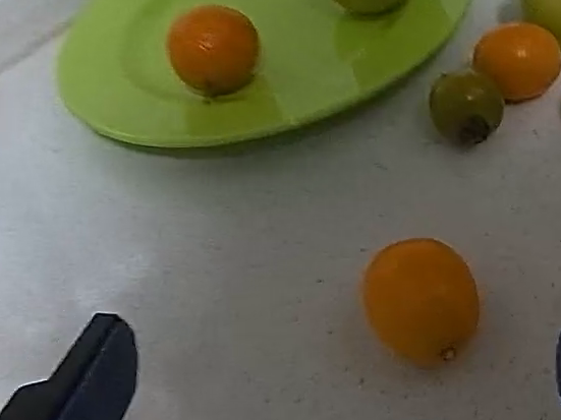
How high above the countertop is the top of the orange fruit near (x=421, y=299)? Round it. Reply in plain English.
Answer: Measured up from the countertop, the highest point of the orange fruit near (x=421, y=299) is at 1 inch.
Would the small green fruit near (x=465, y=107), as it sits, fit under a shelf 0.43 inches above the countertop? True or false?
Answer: False
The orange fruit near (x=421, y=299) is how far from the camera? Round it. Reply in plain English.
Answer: The orange fruit near (x=421, y=299) lies at roughly 6 inches from the camera.
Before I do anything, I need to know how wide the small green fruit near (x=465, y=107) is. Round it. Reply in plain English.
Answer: Edge to edge, the small green fruit near (x=465, y=107) spans 1 inch.
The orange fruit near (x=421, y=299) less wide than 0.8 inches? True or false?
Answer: False
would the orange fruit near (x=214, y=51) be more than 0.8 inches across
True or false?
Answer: True
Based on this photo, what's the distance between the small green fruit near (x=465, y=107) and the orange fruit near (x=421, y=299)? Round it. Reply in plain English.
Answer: The distance from the small green fruit near (x=465, y=107) to the orange fruit near (x=421, y=299) is 3 inches.
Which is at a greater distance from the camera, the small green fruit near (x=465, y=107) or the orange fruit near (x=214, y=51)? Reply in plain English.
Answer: Of the small green fruit near (x=465, y=107) and the orange fruit near (x=214, y=51), the one sitting further away is the orange fruit.
